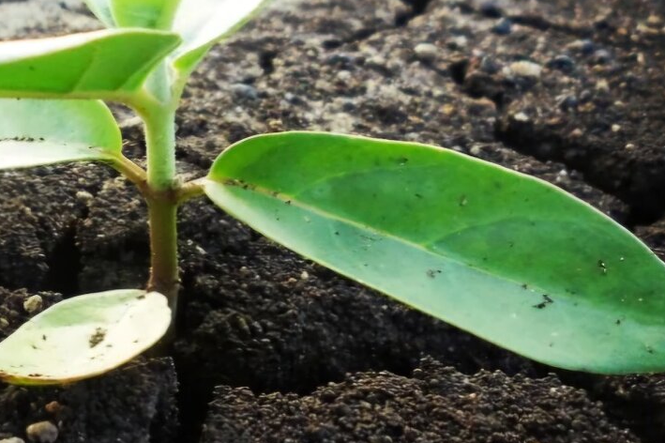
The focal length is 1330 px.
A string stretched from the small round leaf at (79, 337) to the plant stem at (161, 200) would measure 0.023 m.
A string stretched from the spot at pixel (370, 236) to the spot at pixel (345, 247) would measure 0.004 m.
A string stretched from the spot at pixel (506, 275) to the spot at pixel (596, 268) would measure 0.011 m.
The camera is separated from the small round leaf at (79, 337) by 0.182 m.
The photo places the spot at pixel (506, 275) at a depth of 0.174 m.
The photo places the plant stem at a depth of 0.191 m.
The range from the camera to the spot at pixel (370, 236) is 0.178 m.
